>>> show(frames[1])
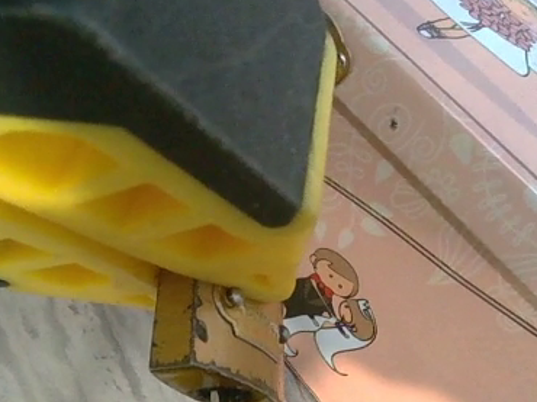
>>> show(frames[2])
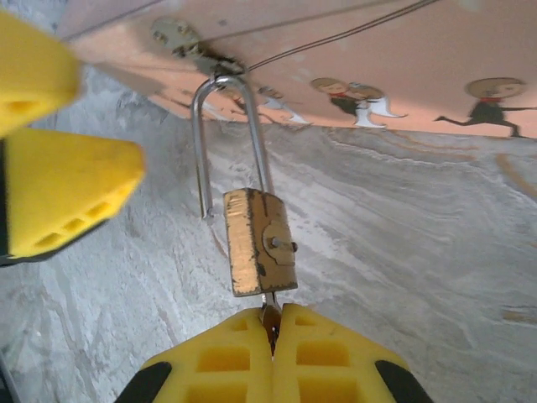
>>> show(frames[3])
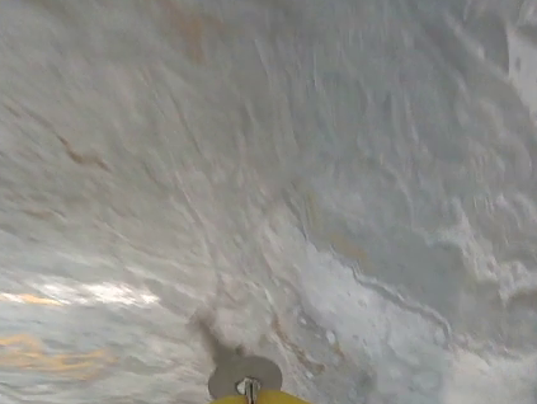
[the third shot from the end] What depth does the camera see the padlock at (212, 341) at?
Approx. 3.0 inches.
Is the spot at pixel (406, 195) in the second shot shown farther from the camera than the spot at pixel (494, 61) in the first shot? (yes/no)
No.
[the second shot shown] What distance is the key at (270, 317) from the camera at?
Approx. 3.3 inches.
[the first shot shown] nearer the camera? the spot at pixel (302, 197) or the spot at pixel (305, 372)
The spot at pixel (302, 197).
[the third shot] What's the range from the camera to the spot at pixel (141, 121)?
Approx. 5.9 inches.
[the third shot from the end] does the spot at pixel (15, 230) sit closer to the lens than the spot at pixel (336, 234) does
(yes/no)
Yes.
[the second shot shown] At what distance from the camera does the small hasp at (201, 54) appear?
Approx. 4.4 inches.
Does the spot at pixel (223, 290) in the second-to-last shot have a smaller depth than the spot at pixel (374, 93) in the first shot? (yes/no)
No.
